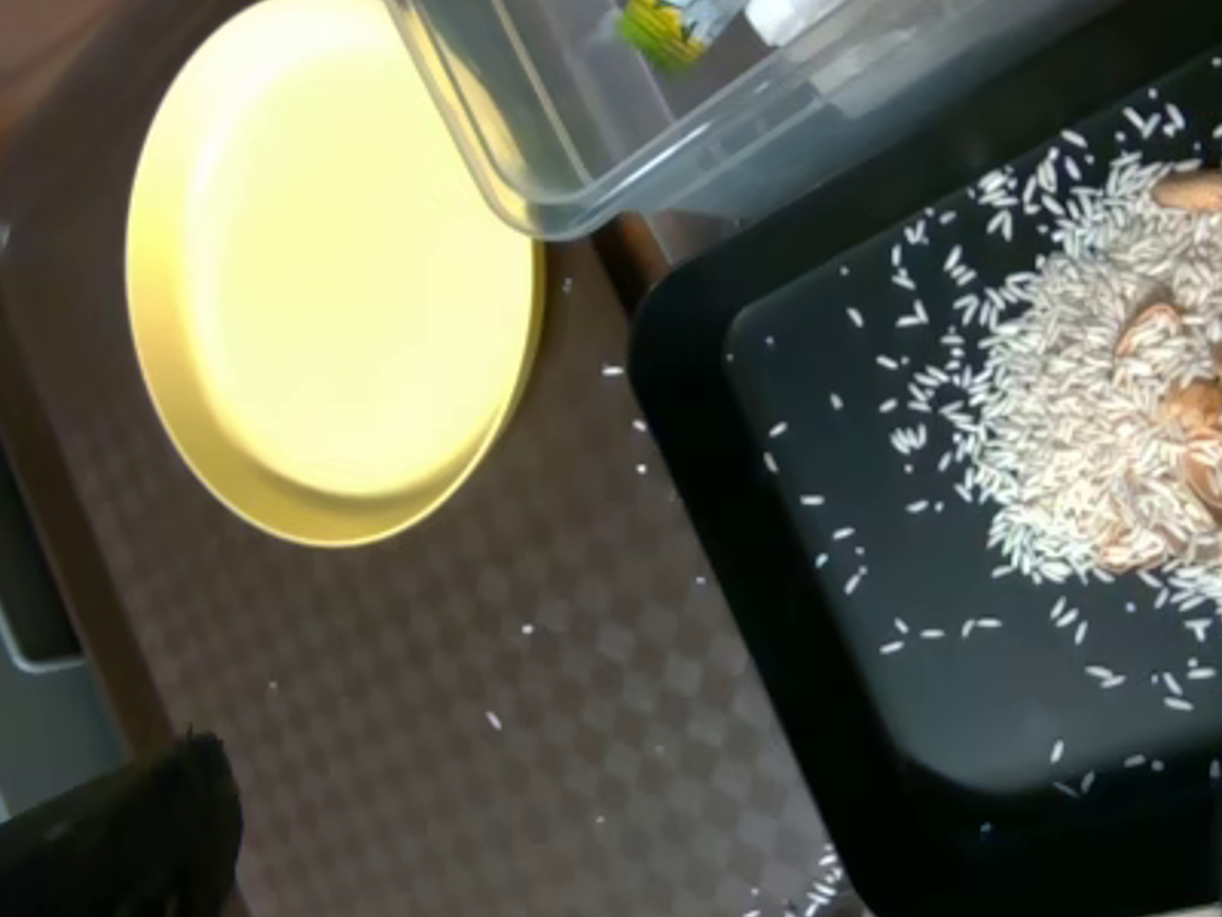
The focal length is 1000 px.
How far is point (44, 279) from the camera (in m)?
0.423
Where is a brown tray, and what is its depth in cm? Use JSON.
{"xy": [533, 860], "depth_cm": 34.4}
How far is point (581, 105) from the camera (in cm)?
29.3
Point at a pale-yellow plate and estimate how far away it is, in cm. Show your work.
Position in the image: (331, 276)
Edges: (182, 72), (448, 496)
Apparent span = sqrt((448 - 182)^2 + (496 - 72)^2) = 501 px
Physical span ≈ 17.9 cm
Distance from the camera = focal length * physical span / apparent span = 1000 * 17.9 / 501 = 35.7 cm
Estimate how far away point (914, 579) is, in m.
0.275
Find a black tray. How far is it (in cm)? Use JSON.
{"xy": [997, 863], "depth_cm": 26.9}
